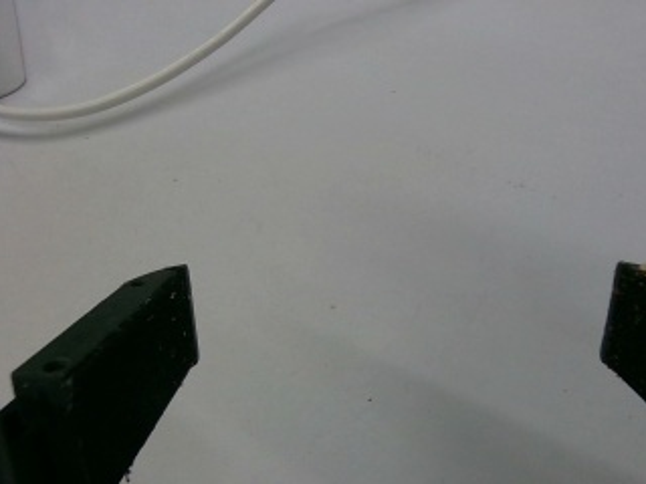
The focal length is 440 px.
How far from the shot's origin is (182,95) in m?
0.260

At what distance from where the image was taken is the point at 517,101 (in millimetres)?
222

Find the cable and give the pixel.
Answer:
(130,91)

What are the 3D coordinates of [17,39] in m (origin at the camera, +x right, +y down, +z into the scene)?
(-0.195, -0.130, 0.294)

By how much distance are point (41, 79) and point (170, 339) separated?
284 mm

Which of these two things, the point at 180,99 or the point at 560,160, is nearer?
the point at 560,160

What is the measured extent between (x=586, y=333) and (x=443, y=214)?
2.72 inches

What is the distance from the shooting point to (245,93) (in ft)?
0.832

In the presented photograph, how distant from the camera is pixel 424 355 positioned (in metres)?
0.142

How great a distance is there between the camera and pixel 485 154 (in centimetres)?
19.9

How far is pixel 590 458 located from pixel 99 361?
4.97 inches

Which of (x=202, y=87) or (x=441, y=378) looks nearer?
(x=441, y=378)

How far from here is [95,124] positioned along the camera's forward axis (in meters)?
0.251

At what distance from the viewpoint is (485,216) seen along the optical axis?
176 mm

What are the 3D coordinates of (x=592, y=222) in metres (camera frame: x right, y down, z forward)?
(0.108, -0.008, 0.167)

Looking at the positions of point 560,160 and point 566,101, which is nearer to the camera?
point 560,160

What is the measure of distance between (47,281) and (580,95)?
0.866 ft

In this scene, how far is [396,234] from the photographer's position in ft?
0.575
